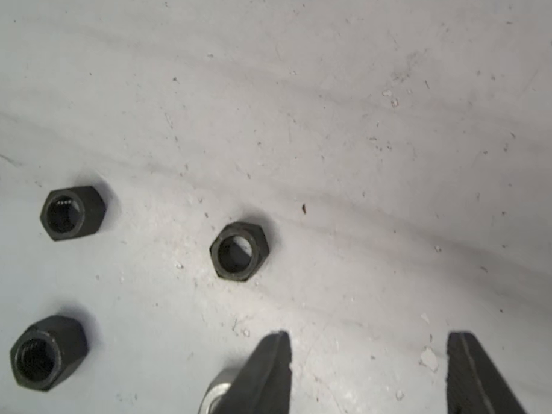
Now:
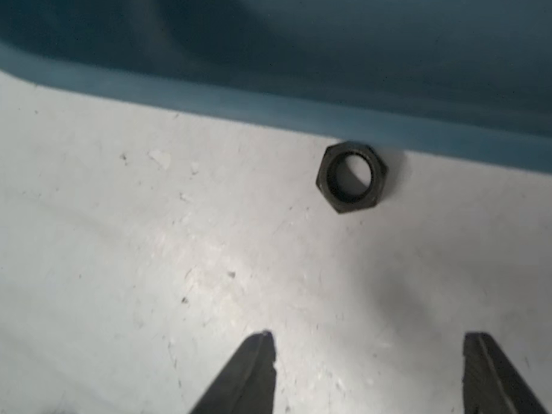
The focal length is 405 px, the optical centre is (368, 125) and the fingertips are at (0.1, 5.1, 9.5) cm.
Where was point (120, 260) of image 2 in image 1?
[122, 57]
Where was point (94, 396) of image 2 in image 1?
[110, 159]
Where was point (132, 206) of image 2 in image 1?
[128, 16]
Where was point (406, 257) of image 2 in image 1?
[338, 24]
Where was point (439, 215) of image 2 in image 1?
out of view
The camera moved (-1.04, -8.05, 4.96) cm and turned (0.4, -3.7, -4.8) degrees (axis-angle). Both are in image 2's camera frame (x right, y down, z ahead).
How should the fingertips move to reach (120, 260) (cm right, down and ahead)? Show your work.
Match in image 1: (122, 57)
Lens distortion: small
Corrected for the turn = (122, 57) rotated by (-0.4, 3.7, 4.8) degrees = (163, 44)
Parallax in y = 44 − 260 = -216 px
Pixels from centre = 44 − 125 = -81 px
Depth = (focal length × move down − pixels from centre × move ahead) / parallax = (405 × (-8.05) − (-81) × 4.96) / (-216) = (-3260.25 − (-401.76)) / (-216) = -2858.49 / (-216) = 13.2 cm
Right of the camera ≈ -8.1 cm
Down from the camera ≈ 4.1 cm
From the fingertips = (right, down, depth) − fingertips = (-8.1, 4.1, 13.2) − (0.1, 5.1, 9.5) = (-8.2, -1.0, 3.7) cm
Between the fingers? no
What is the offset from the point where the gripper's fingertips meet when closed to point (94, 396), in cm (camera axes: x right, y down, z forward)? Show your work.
Match in image 1: (110, 159)
Lens distortion: small
Corrected for the turn = (110, 159) rotated by (-0.4, 3.7, 4.8) degrees = (143, 141)
Parallax in y = 141 − 396 = -255 px
Pixels from centre = 141 − 125 = 16 px
Depth = (focal length × move down − pixels from centre × move ahead) / parallax = (405 × (-8.05) − 16 × 4.96) / (-255) = (-3260.25 − 79.36) / (-255) = -3339.61 / (-255) = 13.1 cm
Right of the camera ≈ -8.8 cm
Down from the camera ≈ 8.2 cm
From the fingertips = (right, down, depth) − fingertips = (-8.8, 8.2, 13.1) − (0.1, 5.1, 9.5) = (-8.9, 3.1, 3.6) cm
Between the fingers? no
